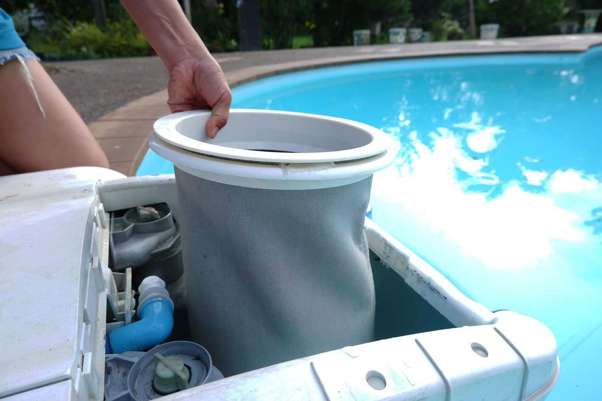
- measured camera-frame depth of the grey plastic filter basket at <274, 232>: 16.3 inches.
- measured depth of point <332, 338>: 18.3 inches.
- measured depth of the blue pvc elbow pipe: 19.3 inches.
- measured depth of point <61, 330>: 12.6 inches.
